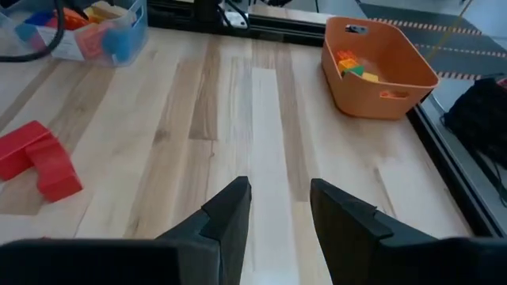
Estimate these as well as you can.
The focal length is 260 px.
Relative to where the hand is now, is the red block near (x=14, y=161) left or right? The answer is left.
Give me the depth of the red block near (x=14, y=161). I need it in cm. Looks like 26.7cm.
